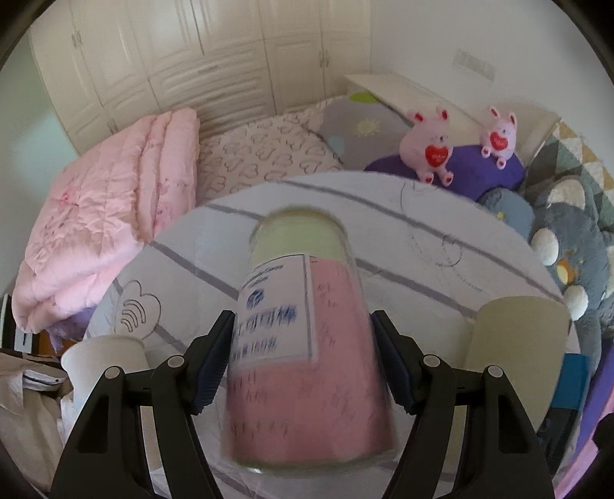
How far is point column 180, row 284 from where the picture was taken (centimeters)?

18.2 cm

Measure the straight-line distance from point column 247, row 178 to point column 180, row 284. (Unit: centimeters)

80.6 cm

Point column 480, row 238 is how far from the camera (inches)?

7.1 in

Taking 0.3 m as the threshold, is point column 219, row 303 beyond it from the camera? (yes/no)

no

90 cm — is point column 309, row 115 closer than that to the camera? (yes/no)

no

